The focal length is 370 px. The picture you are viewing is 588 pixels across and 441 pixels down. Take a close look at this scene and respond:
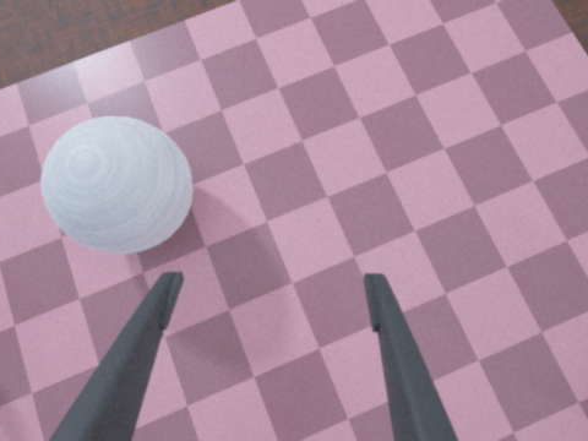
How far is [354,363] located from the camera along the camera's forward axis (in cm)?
19.5

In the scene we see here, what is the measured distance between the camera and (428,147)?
8.56 inches

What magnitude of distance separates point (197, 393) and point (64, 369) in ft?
0.242

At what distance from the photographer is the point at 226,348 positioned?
198mm

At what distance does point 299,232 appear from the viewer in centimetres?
20.9

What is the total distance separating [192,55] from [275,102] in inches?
2.43

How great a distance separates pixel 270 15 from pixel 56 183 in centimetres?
16.7

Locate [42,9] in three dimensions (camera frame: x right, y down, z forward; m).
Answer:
(-0.166, -0.139, 0.242)

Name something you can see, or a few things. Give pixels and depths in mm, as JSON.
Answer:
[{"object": "ball", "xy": [116, 185], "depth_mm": 151}]

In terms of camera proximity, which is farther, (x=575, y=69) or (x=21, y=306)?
(x=575, y=69)

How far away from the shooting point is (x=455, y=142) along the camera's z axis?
21.8cm

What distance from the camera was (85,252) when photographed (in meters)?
0.210

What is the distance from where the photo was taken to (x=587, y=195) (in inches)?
8.26

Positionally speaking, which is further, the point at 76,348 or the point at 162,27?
the point at 162,27

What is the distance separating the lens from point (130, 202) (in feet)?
0.506

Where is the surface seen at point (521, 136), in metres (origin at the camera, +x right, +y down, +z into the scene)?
(0.134, -0.050, 0.218)

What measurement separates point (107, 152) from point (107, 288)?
0.090 metres
